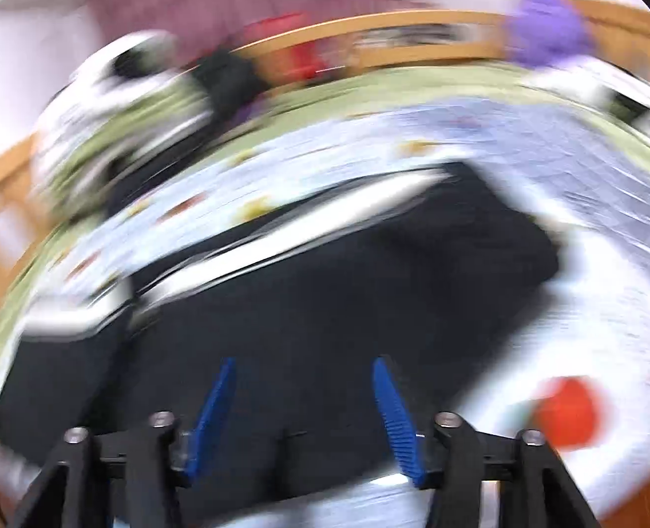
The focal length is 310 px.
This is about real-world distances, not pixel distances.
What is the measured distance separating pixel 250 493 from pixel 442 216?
0.841ft

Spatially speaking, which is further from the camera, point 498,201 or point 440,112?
point 440,112

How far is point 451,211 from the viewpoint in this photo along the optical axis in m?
0.26

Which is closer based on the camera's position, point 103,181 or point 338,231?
point 338,231

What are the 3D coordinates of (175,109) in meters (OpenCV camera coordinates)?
(-0.363, -0.393, 0.625)

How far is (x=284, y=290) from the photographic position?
0.25m

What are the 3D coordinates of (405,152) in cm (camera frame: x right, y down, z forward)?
(11.6, -15.9, 40.4)

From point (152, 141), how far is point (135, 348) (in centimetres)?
60.1

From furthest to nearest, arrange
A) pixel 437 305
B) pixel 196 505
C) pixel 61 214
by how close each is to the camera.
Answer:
pixel 61 214
pixel 437 305
pixel 196 505

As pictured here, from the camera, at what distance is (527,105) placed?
517 millimetres

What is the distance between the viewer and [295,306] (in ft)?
0.77

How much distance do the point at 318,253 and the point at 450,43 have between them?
1201 mm

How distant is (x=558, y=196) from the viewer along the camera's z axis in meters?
0.26

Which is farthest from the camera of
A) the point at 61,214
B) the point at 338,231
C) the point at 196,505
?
the point at 61,214

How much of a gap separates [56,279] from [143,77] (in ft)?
1.77

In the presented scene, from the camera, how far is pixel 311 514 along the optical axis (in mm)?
121

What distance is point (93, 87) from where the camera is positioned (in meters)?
0.52

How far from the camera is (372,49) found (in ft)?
3.05

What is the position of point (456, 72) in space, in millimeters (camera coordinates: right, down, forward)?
(462, -665, 836)

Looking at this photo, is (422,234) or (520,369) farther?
(422,234)

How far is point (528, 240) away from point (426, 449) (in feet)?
0.73

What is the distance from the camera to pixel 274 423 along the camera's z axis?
163 mm

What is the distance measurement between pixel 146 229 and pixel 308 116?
19.15 inches
